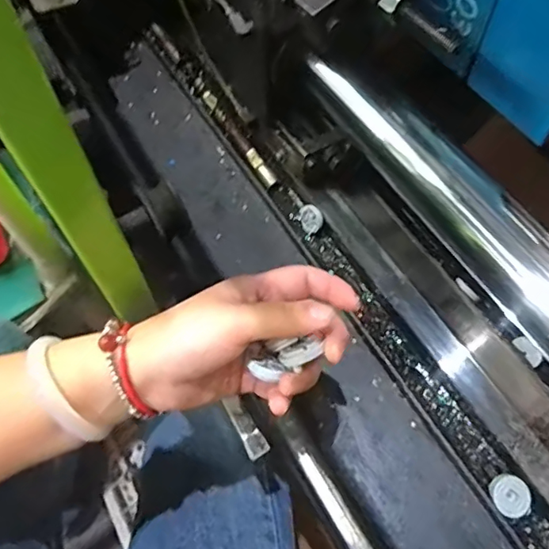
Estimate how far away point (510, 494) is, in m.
0.406
